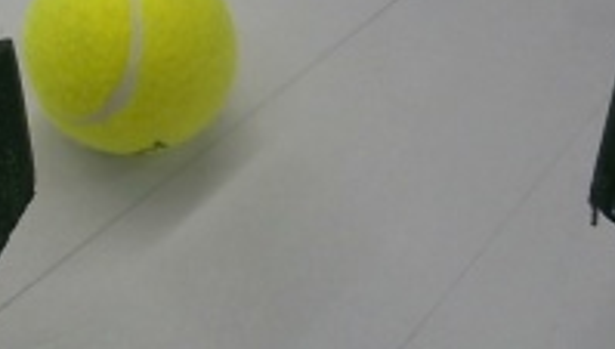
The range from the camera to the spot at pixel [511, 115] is 26.4cm.
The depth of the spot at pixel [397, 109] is 25.7cm.
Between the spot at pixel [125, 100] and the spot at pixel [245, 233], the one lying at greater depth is the spot at pixel [245, 233].
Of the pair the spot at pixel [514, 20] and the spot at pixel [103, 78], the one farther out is the spot at pixel [514, 20].
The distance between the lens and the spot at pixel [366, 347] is 20.5cm.
